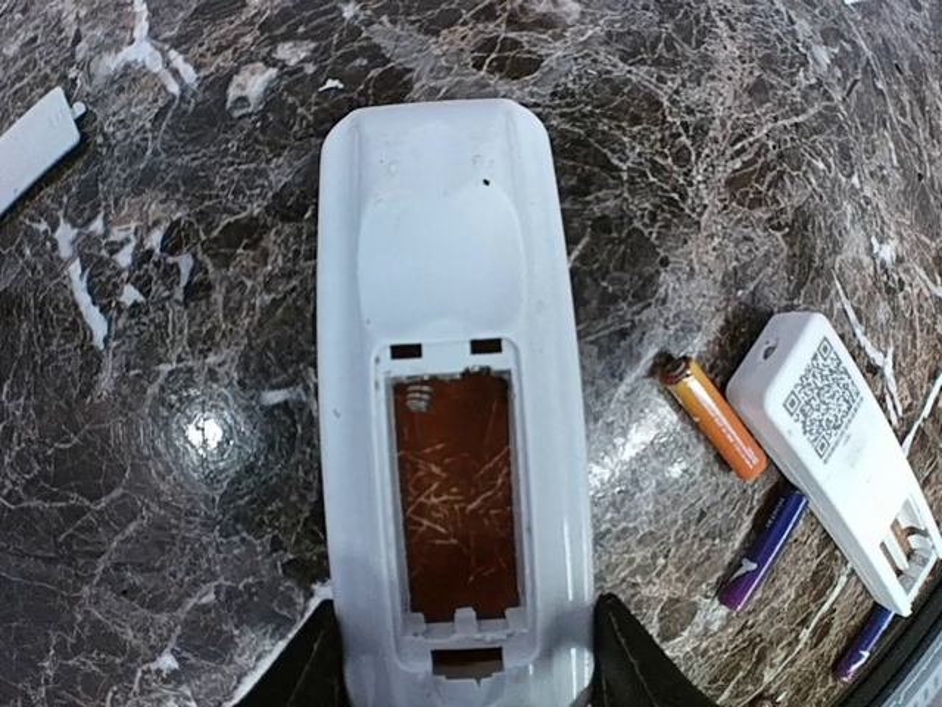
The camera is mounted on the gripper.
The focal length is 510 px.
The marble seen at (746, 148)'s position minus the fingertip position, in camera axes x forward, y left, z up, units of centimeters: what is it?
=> (4.0, -8.8, 11.9)
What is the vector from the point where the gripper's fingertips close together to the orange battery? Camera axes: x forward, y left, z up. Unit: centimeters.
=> (3.0, -5.6, 4.8)
